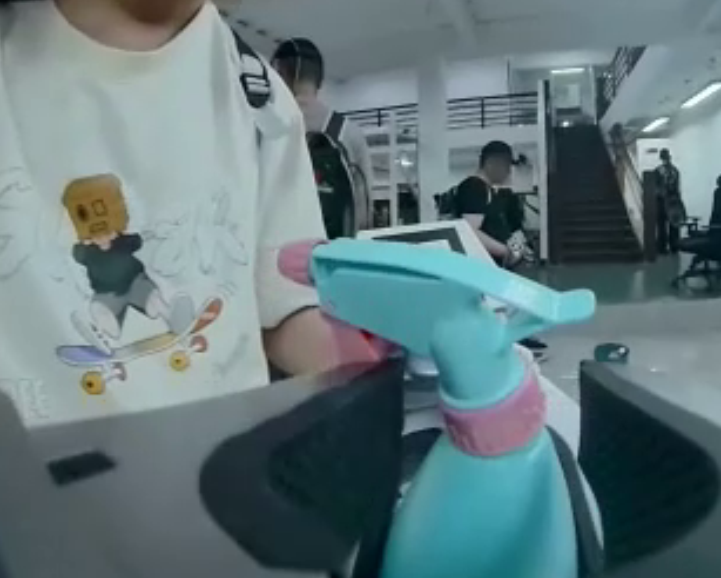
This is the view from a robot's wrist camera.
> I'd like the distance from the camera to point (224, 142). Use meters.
about 0.30 m
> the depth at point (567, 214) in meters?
about 5.10 m
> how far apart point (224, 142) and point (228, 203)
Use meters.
about 0.05 m
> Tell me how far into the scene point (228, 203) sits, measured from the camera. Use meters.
about 0.31 m
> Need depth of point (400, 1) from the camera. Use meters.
about 2.42 m
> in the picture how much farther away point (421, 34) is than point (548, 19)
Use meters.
about 0.67 m
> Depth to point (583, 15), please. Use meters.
about 2.09 m
